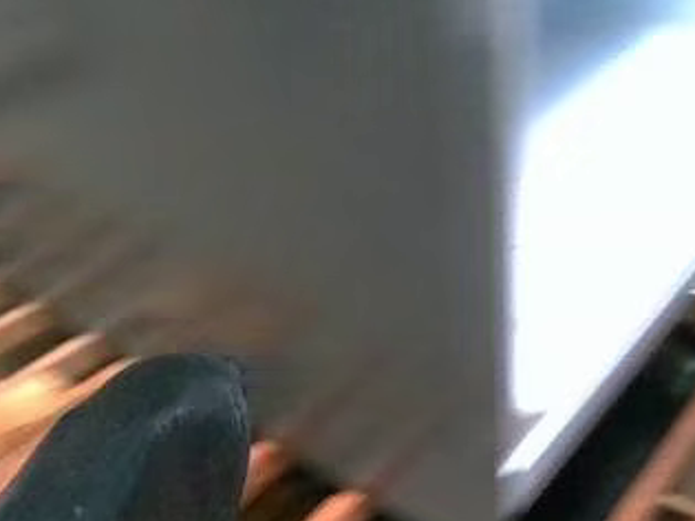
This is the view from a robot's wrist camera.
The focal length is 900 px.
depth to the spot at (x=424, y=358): 26.2 cm.
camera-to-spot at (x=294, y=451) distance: 34.6 cm.
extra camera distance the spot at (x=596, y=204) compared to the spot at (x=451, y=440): 15.3 cm.
